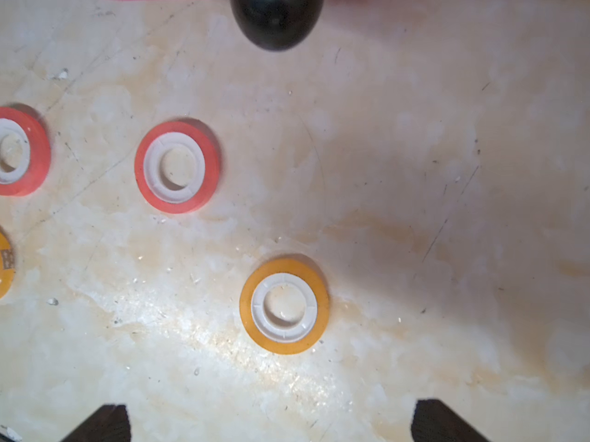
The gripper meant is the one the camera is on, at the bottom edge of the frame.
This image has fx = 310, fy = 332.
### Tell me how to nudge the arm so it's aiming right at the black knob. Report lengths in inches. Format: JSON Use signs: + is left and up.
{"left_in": -0.1, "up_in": 4.2}

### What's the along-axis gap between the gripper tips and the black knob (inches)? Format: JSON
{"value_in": 2.0}

